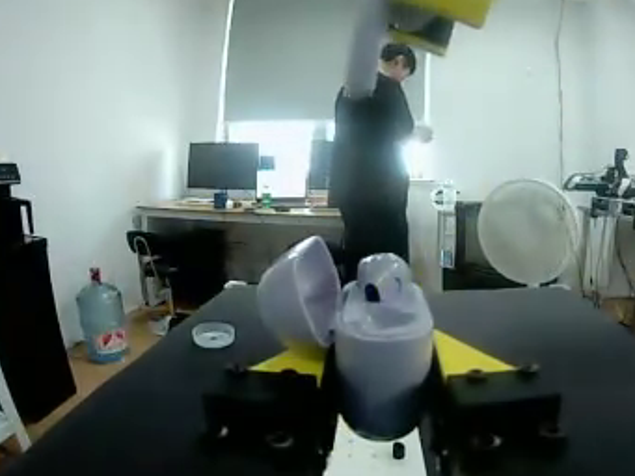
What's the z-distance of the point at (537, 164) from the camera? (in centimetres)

250 centimetres or so.

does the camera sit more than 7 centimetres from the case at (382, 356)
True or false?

true

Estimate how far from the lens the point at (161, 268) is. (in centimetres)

About 215 centimetres from the camera.

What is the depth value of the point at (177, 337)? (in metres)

Somewhere near 0.54 metres.

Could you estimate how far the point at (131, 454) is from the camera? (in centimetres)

Roughly 28 centimetres.

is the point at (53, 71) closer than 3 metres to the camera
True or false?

true

